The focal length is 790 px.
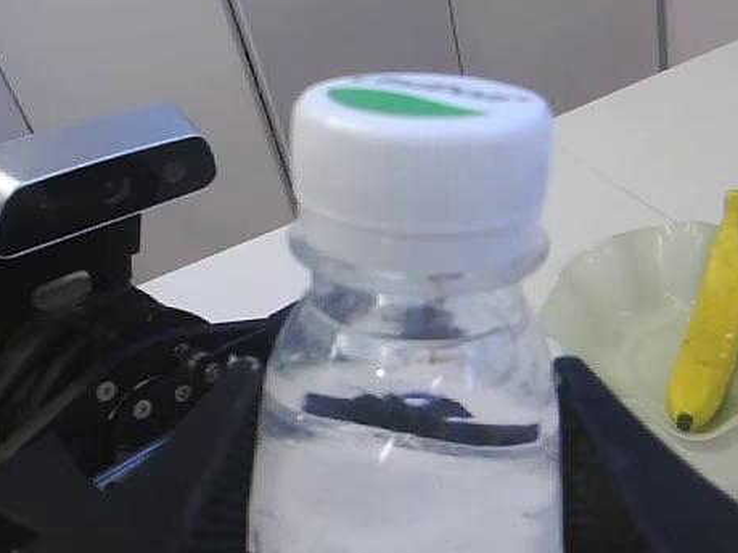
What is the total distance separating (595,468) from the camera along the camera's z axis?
0.087m

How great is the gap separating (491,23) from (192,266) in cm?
103.0

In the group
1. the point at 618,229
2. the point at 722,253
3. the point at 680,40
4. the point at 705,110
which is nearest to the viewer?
the point at 722,253

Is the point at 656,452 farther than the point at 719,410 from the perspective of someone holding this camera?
No

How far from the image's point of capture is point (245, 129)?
5.059 feet

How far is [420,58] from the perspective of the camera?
163.8 centimetres

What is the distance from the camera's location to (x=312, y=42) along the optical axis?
1.522 metres

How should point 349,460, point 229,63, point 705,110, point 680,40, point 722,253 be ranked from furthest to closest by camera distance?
point 680,40 > point 229,63 > point 705,110 > point 722,253 > point 349,460

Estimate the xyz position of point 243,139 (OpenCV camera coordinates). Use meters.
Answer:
(-0.247, -0.271, 1.554)

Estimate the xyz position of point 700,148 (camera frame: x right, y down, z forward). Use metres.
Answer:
(0.356, -0.137, 0.828)

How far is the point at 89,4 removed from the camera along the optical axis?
1393 millimetres

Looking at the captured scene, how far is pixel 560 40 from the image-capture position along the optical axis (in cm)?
167.5

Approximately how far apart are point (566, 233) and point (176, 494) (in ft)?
2.351

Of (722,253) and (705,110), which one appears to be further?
(705,110)

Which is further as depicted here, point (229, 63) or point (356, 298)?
point (229, 63)

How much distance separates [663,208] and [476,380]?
0.713m

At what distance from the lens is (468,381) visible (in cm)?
10.8

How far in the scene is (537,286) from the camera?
71.3 centimetres

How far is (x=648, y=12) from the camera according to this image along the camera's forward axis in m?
1.650

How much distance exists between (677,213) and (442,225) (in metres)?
0.713

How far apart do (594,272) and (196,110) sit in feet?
3.477

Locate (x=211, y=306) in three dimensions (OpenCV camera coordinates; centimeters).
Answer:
(-15.9, 2.9, 81.4)
